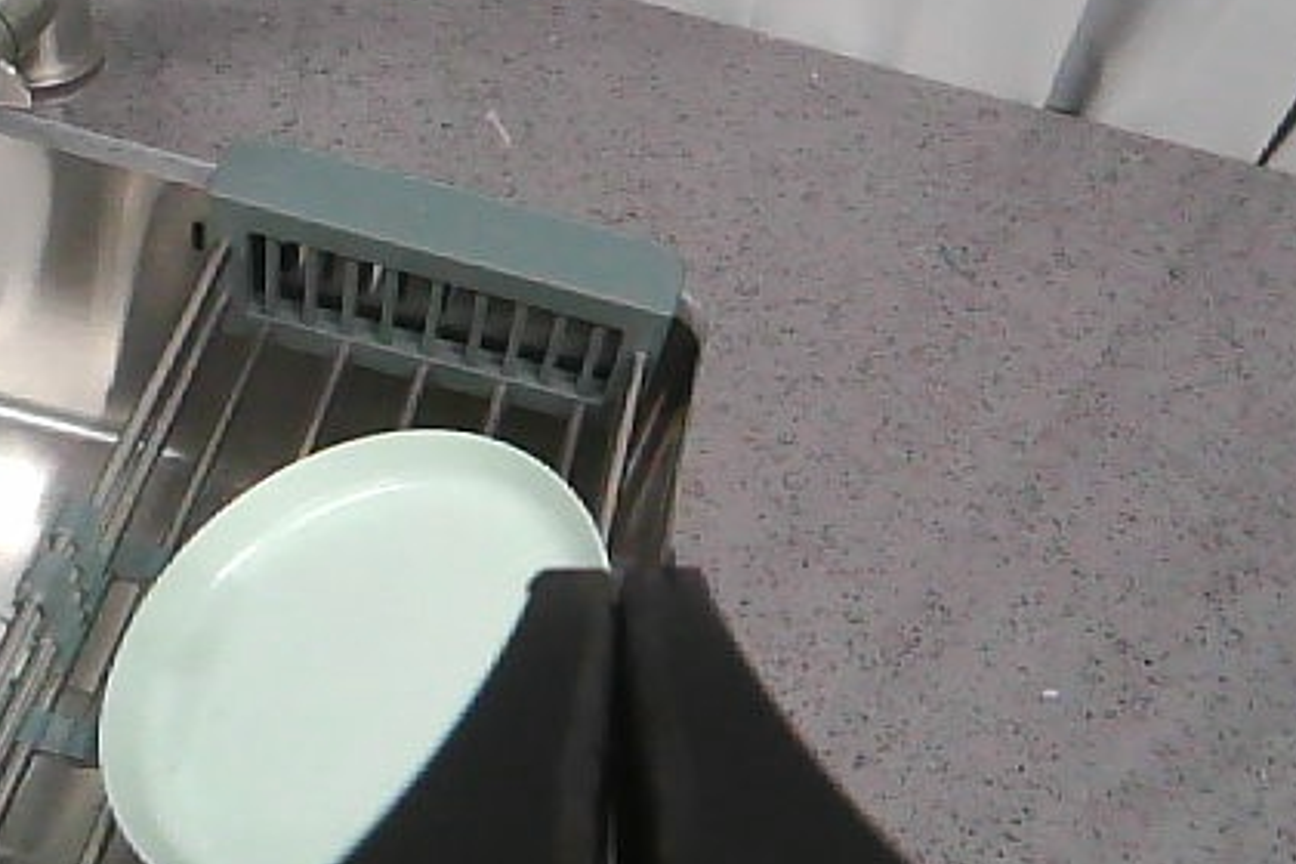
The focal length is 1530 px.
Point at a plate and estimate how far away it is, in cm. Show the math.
Pixel: (328, 624)
Endpoints: (137, 847), (494, 442)
Apparent size = √((494 − 137)² + (847 − 442)²) = 540 px
Real size ≈ 17.6 cm
Distance from the camera = focal length × real size ÷ apparent size = 1530 × 17.6 ÷ 540 = 49.9 cm
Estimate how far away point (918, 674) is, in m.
0.522
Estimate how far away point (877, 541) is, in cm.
55.4
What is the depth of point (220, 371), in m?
0.631
